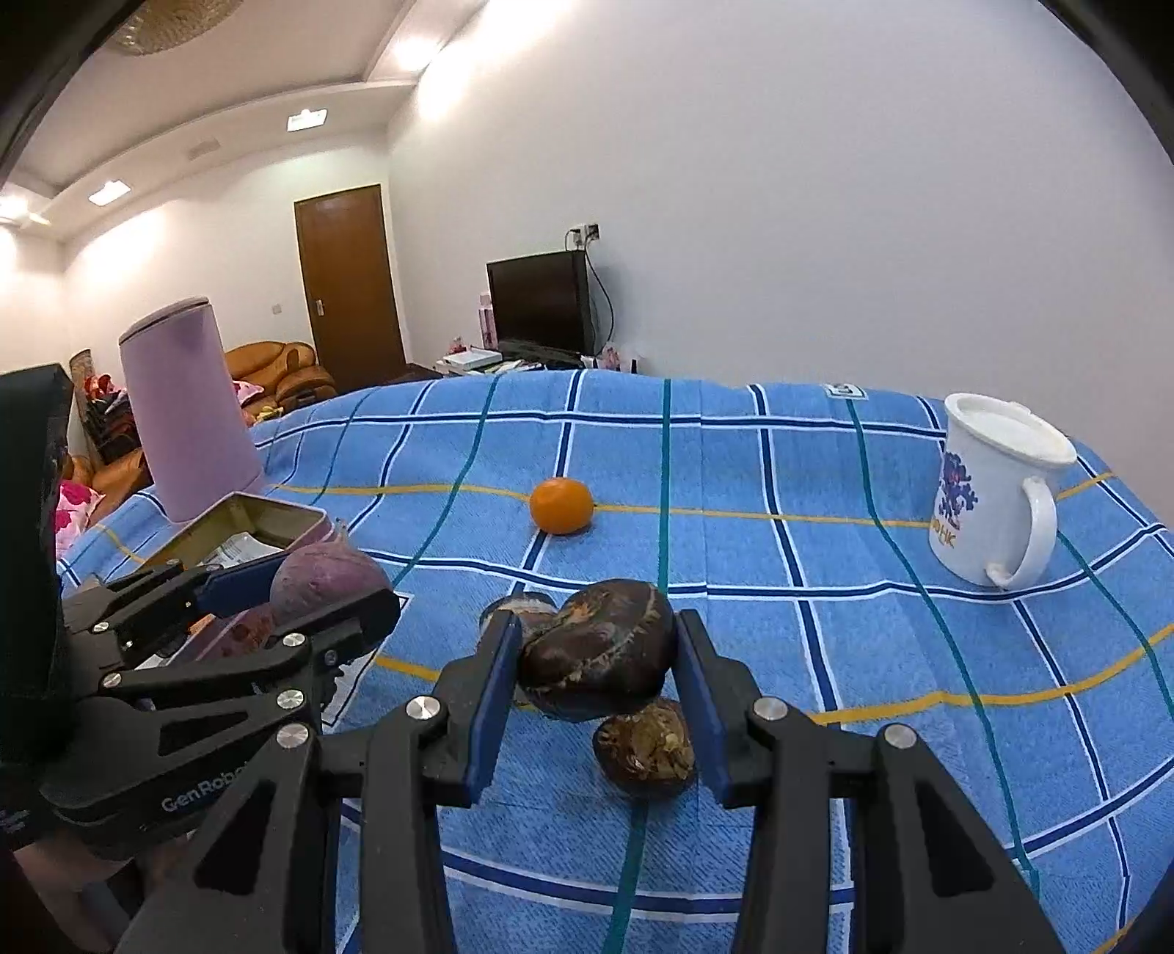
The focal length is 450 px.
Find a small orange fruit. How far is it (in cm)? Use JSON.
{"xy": [560, 505], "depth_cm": 27.9}
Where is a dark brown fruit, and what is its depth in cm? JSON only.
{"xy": [601, 660], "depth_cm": 9.4}
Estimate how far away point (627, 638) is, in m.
0.097
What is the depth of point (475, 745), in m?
0.069
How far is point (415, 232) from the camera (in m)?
3.036
